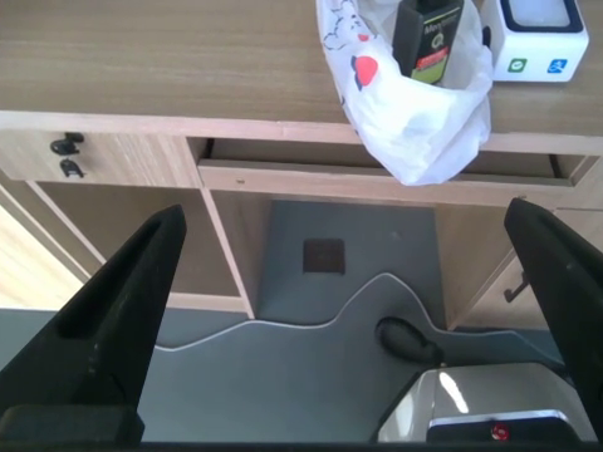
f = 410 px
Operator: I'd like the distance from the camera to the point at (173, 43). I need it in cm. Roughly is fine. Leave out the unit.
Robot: 54
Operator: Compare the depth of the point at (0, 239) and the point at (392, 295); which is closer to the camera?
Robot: point at (0, 239)
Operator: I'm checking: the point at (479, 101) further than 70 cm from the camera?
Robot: no
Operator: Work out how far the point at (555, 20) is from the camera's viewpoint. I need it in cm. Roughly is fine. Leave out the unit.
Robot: 46
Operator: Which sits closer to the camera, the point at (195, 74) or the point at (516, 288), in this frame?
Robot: point at (195, 74)
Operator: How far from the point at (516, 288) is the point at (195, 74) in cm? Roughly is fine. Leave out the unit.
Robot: 66
